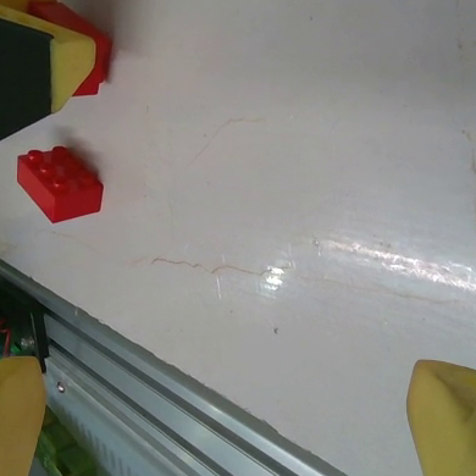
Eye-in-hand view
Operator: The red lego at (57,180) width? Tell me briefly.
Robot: I'd estimate 5.1 cm.
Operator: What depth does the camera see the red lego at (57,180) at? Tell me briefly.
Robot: The red lego at (57,180) sits about 27.5 cm away.
